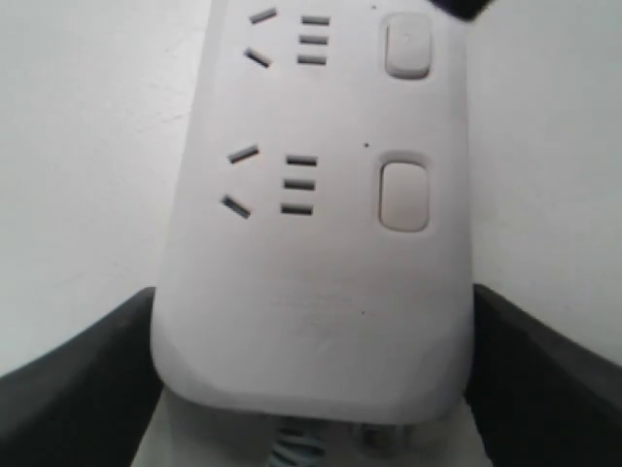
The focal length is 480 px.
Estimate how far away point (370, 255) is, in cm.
10.2
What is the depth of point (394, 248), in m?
0.102
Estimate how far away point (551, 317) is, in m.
0.136
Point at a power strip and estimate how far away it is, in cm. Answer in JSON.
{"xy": [314, 294], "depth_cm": 9.8}
